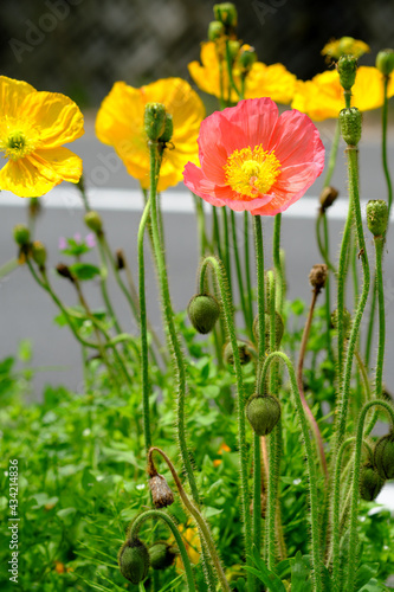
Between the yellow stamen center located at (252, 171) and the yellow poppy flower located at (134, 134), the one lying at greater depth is the yellow poppy flower.
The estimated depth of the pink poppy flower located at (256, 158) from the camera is 662mm.
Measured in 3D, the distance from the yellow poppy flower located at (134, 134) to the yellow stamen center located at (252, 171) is 179mm.
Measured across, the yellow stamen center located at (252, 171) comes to 28mm.
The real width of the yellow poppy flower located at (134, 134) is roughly 66mm.
